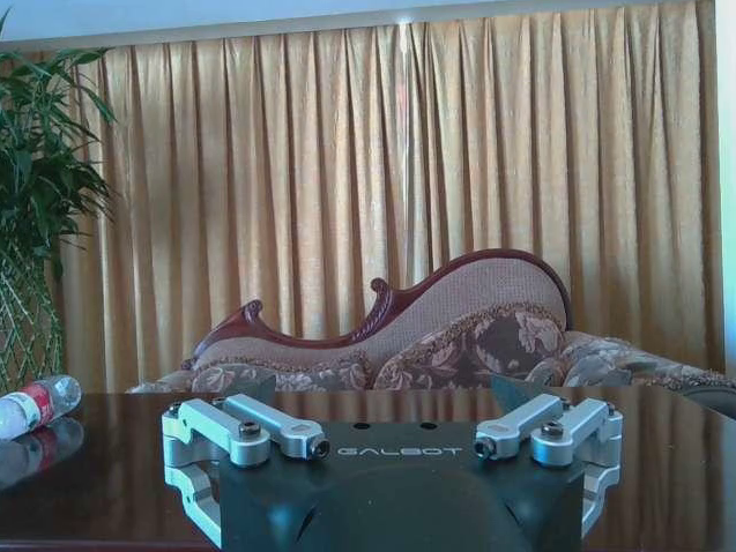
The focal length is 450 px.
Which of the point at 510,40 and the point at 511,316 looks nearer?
the point at 511,316

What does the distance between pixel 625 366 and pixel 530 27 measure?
79.22 inches

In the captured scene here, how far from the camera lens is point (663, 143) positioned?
2.43 meters

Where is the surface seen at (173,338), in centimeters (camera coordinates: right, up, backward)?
(-112.8, -36.7, -260.5)

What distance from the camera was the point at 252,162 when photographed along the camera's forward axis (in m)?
2.54

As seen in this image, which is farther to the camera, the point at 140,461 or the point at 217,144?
the point at 217,144

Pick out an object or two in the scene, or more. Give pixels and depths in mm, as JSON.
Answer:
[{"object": "bottle", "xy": [35, 403], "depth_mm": 656}]

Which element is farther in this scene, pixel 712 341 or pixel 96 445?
pixel 712 341

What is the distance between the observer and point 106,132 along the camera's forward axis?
8.453 ft

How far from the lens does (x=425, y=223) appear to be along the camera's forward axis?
248.7 cm

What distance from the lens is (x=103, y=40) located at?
8.005 ft

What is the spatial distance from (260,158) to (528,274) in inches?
61.76

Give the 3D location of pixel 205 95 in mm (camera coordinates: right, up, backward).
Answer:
(-923, 1026, -2544)

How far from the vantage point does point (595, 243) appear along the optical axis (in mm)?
2453

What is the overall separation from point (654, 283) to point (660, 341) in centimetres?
31.4

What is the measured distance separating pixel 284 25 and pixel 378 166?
2.955 feet

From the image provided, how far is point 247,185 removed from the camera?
8.352 feet

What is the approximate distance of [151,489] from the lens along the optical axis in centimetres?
46.8
